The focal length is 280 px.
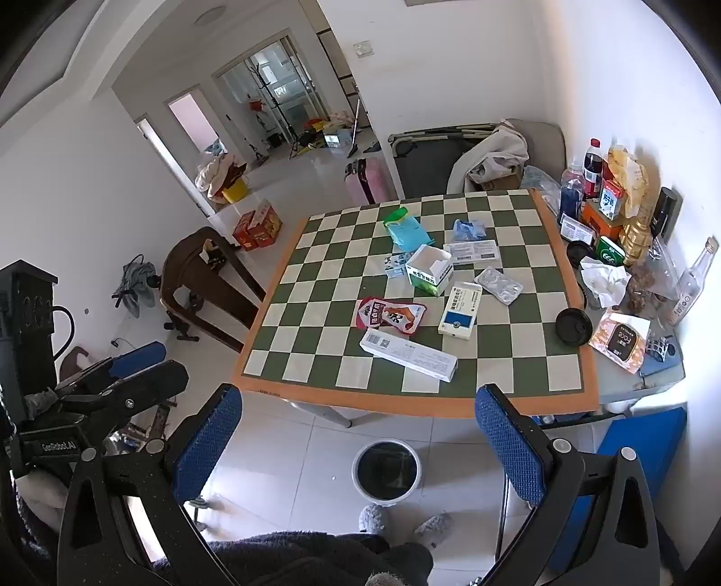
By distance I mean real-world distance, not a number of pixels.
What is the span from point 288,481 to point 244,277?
1.067m

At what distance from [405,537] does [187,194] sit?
323.1cm

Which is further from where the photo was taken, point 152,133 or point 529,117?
point 152,133

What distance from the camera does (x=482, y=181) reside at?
1.148 m

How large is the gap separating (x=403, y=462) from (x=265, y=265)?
192.0cm

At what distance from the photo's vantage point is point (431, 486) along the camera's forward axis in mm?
978

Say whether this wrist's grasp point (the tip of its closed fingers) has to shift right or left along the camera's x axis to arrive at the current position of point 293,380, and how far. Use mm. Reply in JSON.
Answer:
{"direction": "left", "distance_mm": 162}

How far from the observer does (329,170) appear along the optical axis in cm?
301.5

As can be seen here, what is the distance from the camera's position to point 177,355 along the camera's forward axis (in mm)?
2060

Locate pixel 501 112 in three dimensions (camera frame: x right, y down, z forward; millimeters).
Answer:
(729, -993, 1014)

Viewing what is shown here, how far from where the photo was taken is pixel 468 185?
1.246 m

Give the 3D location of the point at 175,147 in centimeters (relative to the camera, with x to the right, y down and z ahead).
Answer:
(-256.6, -220.6, 274.1)

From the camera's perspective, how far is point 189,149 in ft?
9.687

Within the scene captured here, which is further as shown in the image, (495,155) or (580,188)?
(495,155)

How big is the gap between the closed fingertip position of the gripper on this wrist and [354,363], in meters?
0.498

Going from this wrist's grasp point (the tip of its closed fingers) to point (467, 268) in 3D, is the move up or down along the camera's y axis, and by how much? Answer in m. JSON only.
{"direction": "up", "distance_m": 0.129}

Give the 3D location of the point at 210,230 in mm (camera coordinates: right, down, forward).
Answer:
(-671, -338, 1084)

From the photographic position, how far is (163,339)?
211.1cm

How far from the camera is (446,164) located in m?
1.301

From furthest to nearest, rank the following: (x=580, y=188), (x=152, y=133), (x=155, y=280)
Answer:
(x=152, y=133) → (x=155, y=280) → (x=580, y=188)

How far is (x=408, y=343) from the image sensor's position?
0.566 metres

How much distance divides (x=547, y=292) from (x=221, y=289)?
1.209 meters

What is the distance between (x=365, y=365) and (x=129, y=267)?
7.255 ft

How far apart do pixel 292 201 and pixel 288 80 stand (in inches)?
92.92

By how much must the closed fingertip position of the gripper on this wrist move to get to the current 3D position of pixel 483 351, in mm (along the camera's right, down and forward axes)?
(256, 60, 397)

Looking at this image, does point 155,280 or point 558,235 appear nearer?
point 558,235

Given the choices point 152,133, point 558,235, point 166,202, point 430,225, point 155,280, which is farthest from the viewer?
point 152,133
